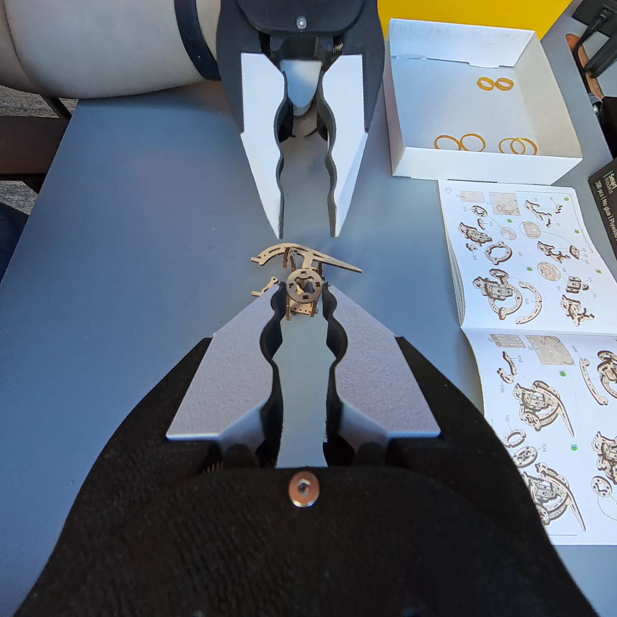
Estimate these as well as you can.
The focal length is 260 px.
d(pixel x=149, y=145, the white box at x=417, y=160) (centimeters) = 26.2
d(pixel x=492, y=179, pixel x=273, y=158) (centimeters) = 23.5
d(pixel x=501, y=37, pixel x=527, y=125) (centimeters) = 10.5
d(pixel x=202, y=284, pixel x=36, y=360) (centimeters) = 13.1
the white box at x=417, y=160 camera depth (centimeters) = 24.3
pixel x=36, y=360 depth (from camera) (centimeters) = 19.3
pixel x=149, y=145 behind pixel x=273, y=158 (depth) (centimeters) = 9.9
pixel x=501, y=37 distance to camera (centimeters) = 29.6
